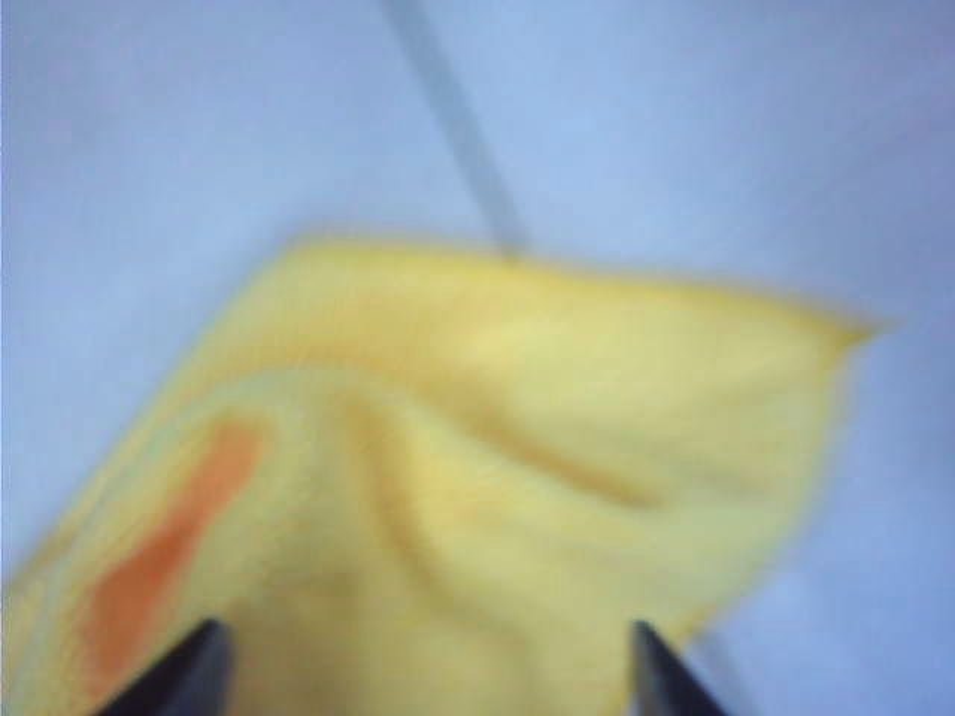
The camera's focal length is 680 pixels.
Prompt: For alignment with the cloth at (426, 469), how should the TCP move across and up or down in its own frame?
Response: 0.007 m to the left; 0.023 m down

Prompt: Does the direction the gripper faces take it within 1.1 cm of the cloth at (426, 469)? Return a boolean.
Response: false

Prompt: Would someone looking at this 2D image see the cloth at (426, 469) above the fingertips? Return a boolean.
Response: true

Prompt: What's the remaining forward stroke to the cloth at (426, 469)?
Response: 0.065 m

